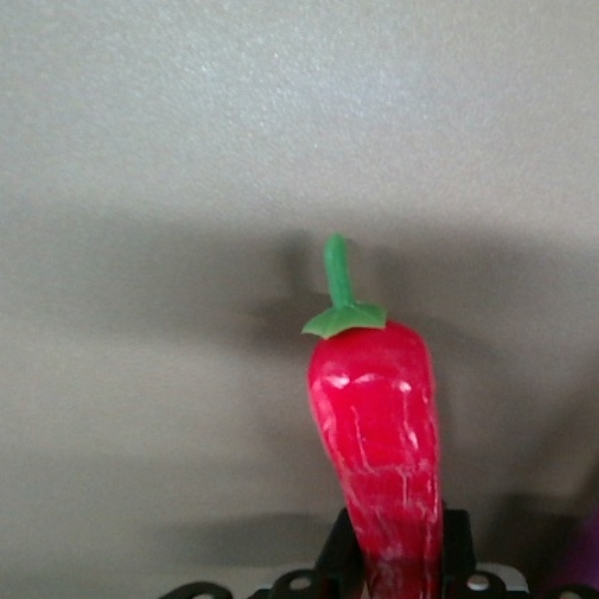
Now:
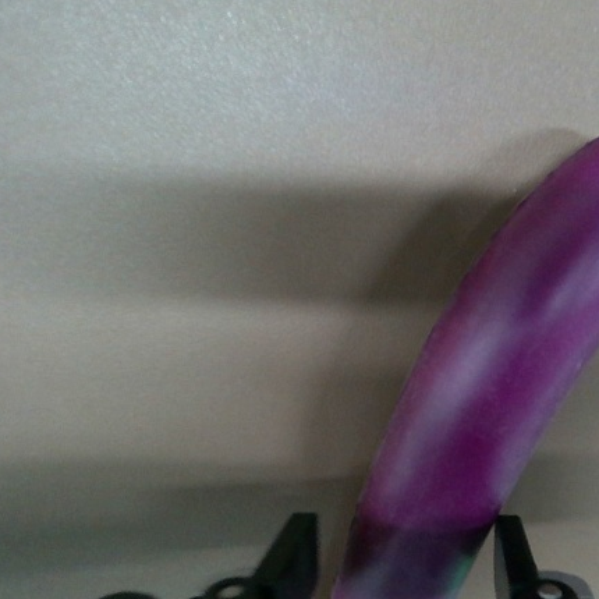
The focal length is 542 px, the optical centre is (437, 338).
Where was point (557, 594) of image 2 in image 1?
on the gripper
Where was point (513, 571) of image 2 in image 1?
on the gripper
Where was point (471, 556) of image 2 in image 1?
moved
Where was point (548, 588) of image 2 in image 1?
on the gripper
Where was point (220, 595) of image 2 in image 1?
on the gripper
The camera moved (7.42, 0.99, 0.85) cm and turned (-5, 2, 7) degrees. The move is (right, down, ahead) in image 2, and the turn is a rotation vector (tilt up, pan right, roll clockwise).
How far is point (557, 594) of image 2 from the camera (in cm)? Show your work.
Match in image 1: it moves with the camera, so can't triangulate
Depth by eye ≈ 11.4 cm
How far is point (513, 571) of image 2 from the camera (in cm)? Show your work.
Match in image 1: it moves with the camera, so can't triangulate
Depth by eye ≈ 12.6 cm
